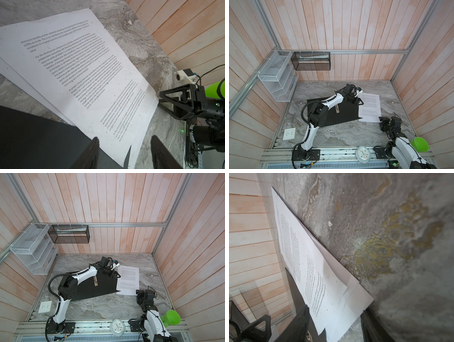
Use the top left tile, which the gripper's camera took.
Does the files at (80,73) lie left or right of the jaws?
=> Left for the files at (80,73).
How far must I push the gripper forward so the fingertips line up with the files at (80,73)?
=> 4.9 in from the fingertips.
